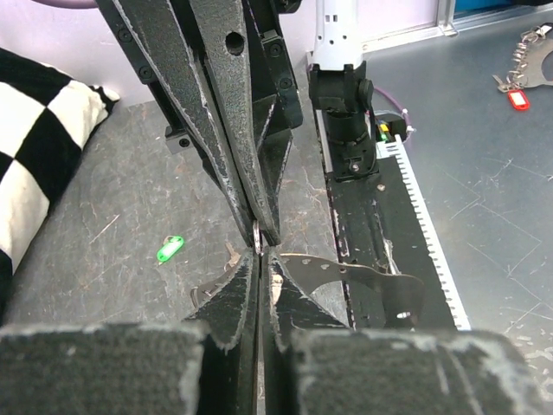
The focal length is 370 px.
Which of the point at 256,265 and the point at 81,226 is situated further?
the point at 81,226

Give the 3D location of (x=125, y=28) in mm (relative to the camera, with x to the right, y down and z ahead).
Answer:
(-65, -77, 158)

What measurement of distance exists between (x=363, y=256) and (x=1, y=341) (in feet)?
1.624

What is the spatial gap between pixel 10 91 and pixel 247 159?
721 millimetres

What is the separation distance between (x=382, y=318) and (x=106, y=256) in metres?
0.437

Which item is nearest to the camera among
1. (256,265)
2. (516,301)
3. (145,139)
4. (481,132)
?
(256,265)

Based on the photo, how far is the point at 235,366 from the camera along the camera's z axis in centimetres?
4.6

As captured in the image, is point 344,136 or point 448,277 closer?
point 448,277

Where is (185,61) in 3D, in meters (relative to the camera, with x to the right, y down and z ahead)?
(-0.036, -0.058, 0.148)

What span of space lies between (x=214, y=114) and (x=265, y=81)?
4.6cm

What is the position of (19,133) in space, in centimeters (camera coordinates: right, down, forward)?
(-44.7, -12.8, 63.2)

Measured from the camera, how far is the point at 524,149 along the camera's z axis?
55.4 cm

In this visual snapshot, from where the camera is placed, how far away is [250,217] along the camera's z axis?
0.144 meters

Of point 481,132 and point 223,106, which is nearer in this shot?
point 223,106

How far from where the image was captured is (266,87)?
7.27 inches

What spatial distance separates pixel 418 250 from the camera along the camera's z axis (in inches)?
19.24

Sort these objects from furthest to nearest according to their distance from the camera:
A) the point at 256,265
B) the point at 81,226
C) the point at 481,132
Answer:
the point at 81,226, the point at 481,132, the point at 256,265

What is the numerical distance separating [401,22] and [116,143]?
66.5 centimetres

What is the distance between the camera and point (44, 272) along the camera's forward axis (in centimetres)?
61.0

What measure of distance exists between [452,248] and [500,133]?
22.8 cm

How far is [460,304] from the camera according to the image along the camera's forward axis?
437 millimetres

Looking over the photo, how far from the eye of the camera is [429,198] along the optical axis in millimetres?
537

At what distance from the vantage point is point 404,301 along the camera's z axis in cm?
45.2
